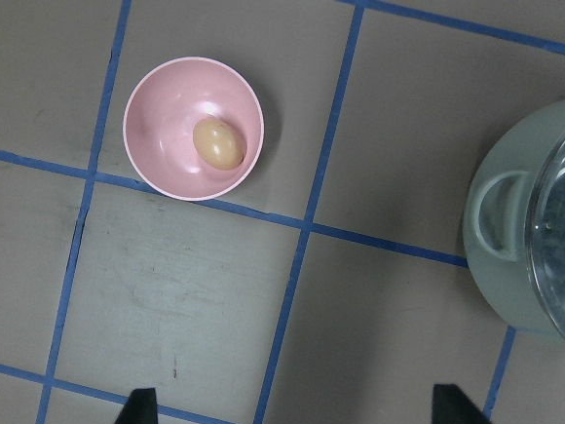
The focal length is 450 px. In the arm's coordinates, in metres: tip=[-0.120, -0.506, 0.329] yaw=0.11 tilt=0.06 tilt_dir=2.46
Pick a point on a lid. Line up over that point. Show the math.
Lid: at (546, 212)
Spot straight below the gripper: (281, 270)
Offset right in the image ≈ 0.212 m
Offset up in the image ≈ 0.063 m
Image right, in the arm's axes = (cos(yaw), sin(yaw)) = (cos(0.11), sin(0.11)) = (0.994, 0.110)
Image up, in the arm's axes = (-sin(yaw), cos(yaw)) = (-0.110, 0.994)
Move = offset right · image right + offset up · image up = 0.212 · (0.994, 0.110) + 0.063 · (-0.110, 0.994) = (0.204, 0.086) m
New position = tip + move = (-0.120, -0.506) + (0.204, 0.086) = (0.084, -0.420) m
Distance to move = √(0.204² + 0.086²) = 0.221 m
Lined up already (within 0.02 m)? 0.221 ≥ 0.02, so no
